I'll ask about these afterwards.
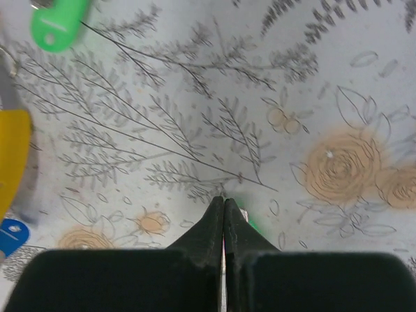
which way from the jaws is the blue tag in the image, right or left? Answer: Left
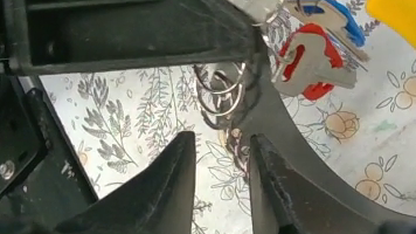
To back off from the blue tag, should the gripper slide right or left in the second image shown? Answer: Left
